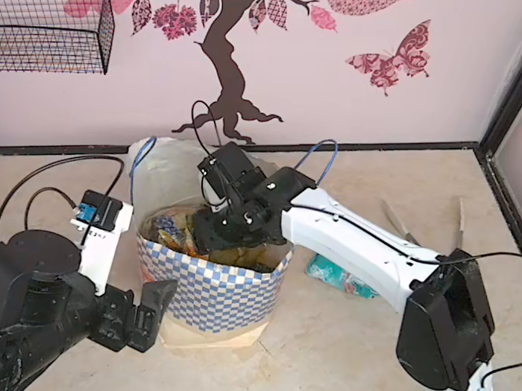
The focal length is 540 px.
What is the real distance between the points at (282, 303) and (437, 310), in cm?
48.4
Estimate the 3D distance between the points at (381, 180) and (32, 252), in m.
0.929
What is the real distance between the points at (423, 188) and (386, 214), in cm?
12.7
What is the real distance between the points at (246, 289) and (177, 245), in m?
0.184
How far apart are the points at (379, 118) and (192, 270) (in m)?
0.679
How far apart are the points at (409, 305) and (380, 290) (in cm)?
5.8
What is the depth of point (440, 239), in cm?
106.7
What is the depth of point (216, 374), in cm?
91.0
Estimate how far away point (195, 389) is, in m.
0.897
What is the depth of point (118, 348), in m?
0.520
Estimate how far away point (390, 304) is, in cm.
58.1
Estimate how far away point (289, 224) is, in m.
0.640
